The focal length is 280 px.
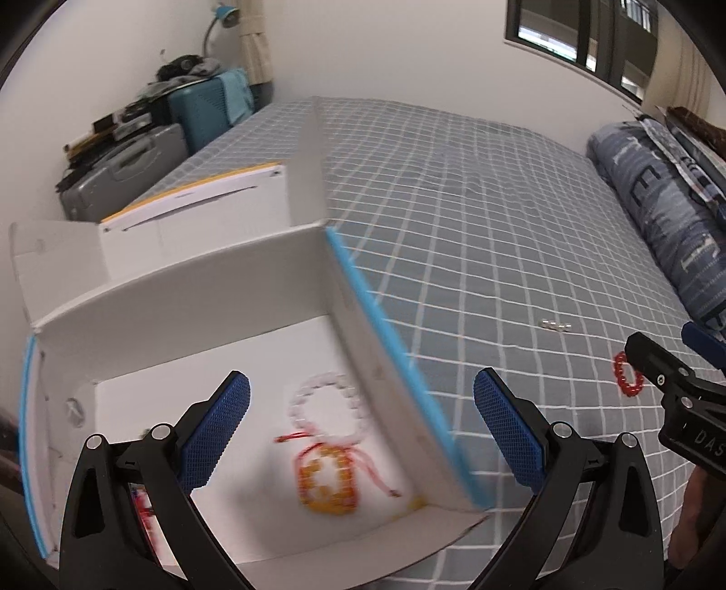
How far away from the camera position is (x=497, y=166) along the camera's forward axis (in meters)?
0.69

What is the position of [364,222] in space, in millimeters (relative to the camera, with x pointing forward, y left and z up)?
(449, -6, 124)

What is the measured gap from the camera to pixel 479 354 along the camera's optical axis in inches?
11.06

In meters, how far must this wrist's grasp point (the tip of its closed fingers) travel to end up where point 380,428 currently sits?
0.13

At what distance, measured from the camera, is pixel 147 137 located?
0.57 metres

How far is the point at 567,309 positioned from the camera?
332 mm

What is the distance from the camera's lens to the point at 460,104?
868 mm

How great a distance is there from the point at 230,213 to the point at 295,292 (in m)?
0.23

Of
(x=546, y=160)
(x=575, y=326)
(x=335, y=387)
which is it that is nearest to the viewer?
(x=335, y=387)

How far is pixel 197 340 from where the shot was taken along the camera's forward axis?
0.25 meters

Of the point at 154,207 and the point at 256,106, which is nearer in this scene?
the point at 154,207

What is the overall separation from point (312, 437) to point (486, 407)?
0.17m

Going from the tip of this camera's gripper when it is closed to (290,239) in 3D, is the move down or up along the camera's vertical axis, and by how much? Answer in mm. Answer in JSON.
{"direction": "up", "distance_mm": 82}

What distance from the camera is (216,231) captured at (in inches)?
15.24

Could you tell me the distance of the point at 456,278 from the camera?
0.36 m

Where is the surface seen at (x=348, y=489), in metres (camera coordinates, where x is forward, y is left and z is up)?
(0.195, 0.011, -0.161)

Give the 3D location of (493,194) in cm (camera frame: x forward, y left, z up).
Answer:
(57.0, -31.1, 24.4)

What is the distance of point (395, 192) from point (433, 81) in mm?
732

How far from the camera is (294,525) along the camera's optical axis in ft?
0.56

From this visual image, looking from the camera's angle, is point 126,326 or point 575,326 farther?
point 575,326

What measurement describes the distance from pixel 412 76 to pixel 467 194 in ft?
2.32

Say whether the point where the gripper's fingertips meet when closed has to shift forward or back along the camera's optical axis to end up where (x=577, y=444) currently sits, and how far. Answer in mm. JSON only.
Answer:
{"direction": "back", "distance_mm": 76}

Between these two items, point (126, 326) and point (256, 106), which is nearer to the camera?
point (126, 326)

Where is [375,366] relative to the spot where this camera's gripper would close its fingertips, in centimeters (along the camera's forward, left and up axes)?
(6.8, -1.1, -1.5)

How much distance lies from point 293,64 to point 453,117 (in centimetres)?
72.3

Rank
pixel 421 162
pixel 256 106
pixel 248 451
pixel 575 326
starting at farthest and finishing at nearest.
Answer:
pixel 256 106 > pixel 421 162 > pixel 575 326 > pixel 248 451

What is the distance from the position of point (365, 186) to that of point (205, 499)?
0.58 meters
